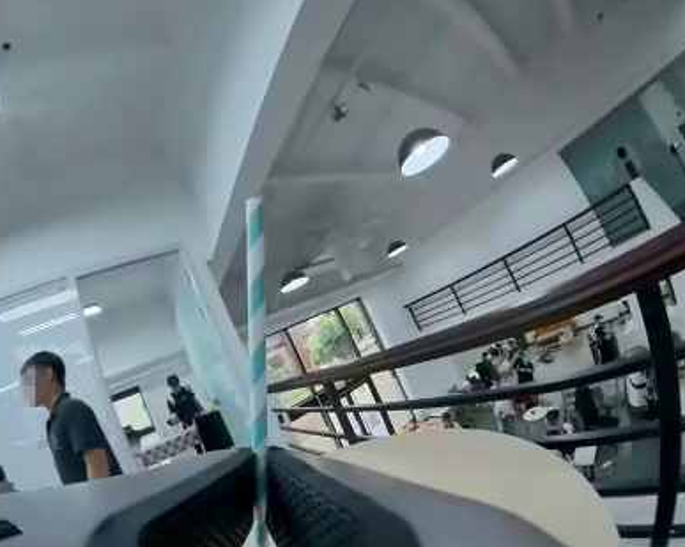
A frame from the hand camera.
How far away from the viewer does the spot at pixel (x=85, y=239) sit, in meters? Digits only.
1.430

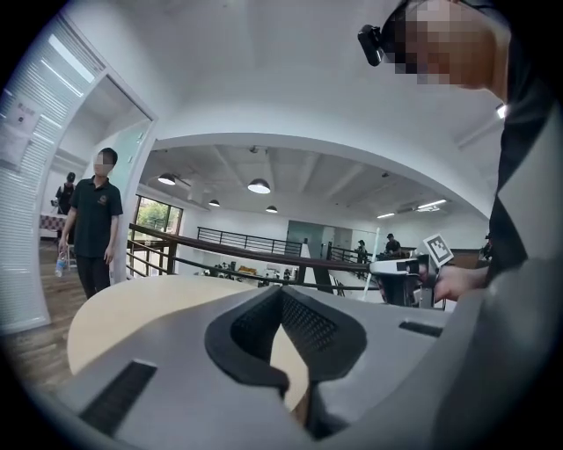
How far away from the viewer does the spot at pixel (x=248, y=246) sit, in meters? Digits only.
6.695

